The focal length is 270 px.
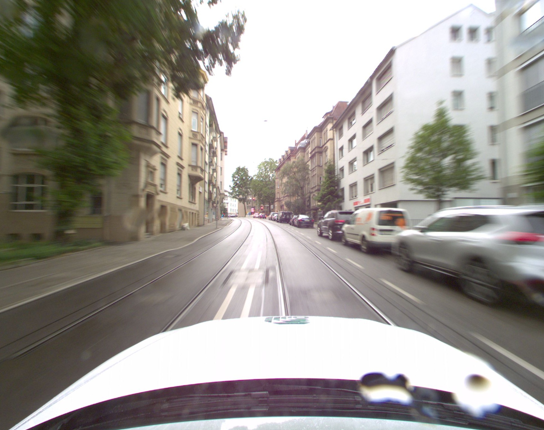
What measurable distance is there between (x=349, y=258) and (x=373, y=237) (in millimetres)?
1459

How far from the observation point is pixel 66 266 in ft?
29.8

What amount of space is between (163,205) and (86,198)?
790 cm

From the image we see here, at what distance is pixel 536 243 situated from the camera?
12.6 ft

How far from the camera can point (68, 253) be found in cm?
1118

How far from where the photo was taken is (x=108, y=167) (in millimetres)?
12135

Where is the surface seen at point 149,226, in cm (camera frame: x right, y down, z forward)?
(-834, 73, 1893)

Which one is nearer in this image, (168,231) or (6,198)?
(6,198)

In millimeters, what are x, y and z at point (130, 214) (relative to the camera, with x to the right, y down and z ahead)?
(-8607, -73, 16850)

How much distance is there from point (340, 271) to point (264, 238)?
33.6ft

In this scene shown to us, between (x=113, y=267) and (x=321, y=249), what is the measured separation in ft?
25.4

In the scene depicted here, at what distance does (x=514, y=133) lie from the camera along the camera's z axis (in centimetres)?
1273

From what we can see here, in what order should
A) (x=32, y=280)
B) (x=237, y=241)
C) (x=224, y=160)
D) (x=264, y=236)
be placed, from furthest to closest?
(x=224, y=160), (x=264, y=236), (x=237, y=241), (x=32, y=280)

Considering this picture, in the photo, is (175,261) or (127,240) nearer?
(175,261)

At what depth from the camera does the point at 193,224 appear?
1156 inches

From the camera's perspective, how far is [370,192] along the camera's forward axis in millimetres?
28263

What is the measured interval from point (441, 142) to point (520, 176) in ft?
17.9

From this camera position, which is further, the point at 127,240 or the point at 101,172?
the point at 127,240

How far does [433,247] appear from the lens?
5.96m

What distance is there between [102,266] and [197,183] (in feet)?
72.4

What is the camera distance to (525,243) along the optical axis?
157 inches

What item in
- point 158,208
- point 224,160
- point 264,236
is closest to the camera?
point 264,236

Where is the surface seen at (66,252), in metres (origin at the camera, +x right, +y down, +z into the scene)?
(-8.12, 1.45, 11.08)
